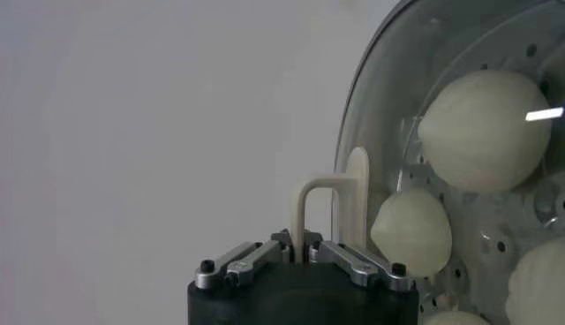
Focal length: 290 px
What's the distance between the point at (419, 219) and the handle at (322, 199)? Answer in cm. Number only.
27.0
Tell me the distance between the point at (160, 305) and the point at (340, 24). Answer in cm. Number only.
57.8
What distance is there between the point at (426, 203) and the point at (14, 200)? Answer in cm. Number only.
63.4
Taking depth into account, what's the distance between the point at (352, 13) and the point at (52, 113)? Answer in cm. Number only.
54.4
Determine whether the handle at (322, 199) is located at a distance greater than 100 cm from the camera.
no
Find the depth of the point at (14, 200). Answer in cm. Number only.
49.3
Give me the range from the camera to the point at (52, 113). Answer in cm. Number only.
48.9
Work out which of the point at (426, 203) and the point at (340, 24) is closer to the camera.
point at (426, 203)
